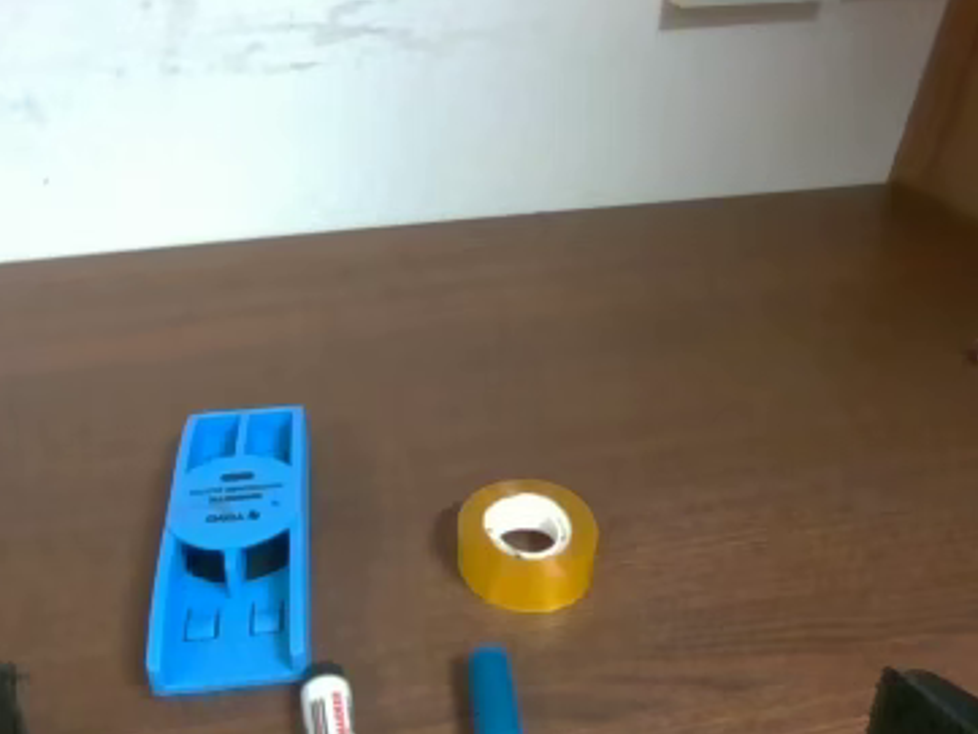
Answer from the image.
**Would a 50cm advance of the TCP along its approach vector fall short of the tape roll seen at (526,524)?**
No

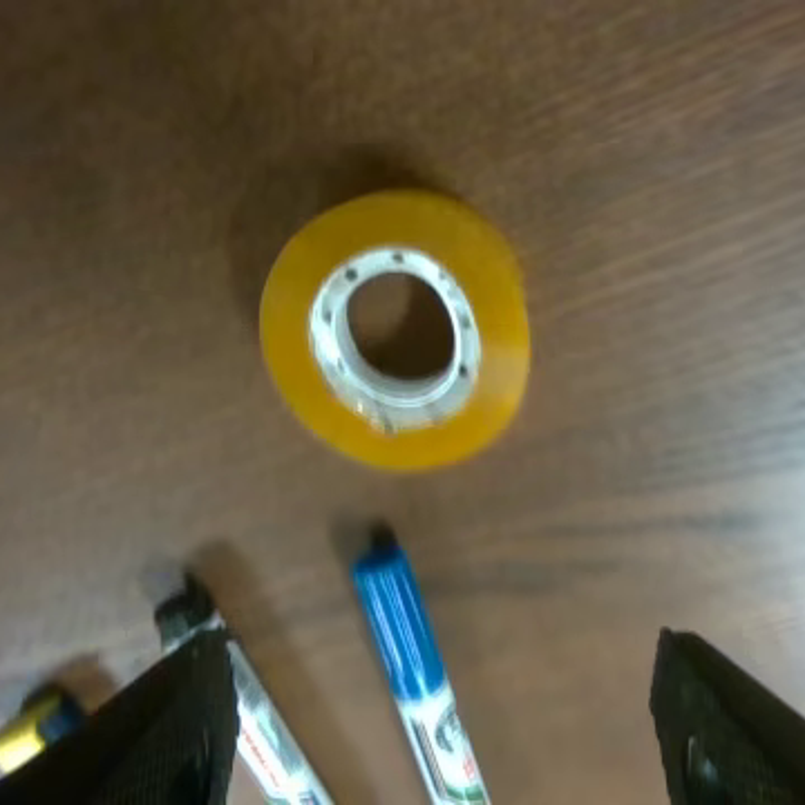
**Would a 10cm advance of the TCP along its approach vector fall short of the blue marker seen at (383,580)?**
No

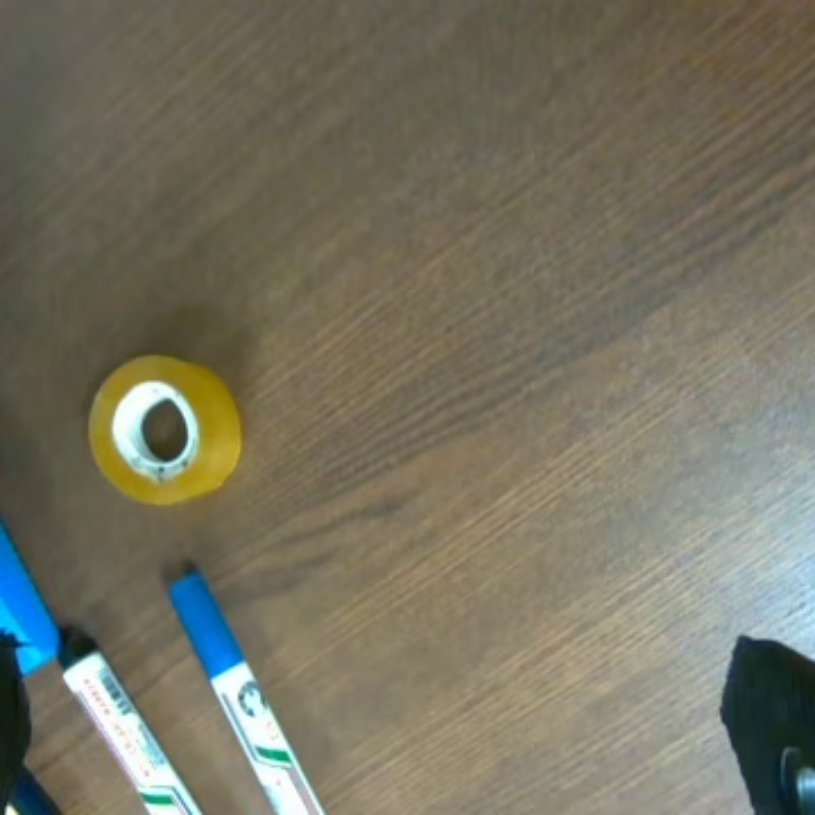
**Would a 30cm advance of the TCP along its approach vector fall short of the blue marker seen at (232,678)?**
No

